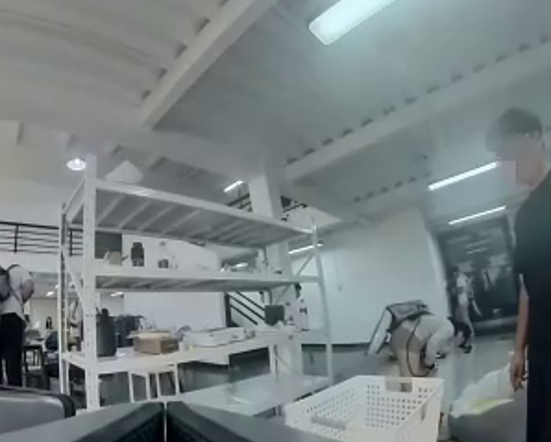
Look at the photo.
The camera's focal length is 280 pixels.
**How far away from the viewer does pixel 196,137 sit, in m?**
2.587

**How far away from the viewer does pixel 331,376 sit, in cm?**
227.7

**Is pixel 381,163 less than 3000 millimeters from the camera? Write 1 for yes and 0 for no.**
0

